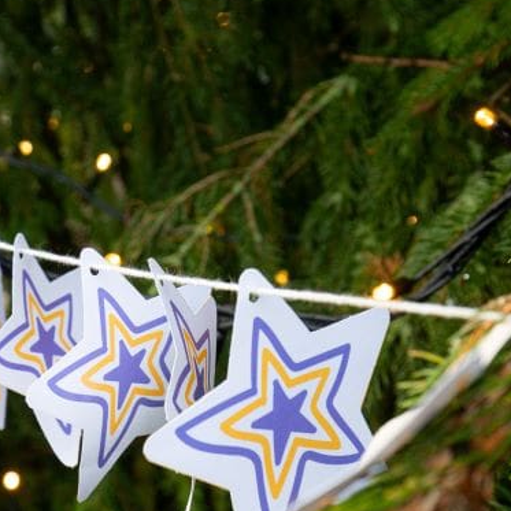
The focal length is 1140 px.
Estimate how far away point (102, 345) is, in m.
0.47
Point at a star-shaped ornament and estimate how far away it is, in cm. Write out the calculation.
Location: (278, 410)
Edges: (226, 487), (366, 311)
Span in the image = √((366 − 226)² + (487 − 311)²) = 225 px
True span ≈ 8.3 cm
Distance = focal length × true span / span in the image = 1140 × 8.3 / 225 = 42.1 cm
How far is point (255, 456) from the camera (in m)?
0.42
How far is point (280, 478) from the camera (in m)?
0.42
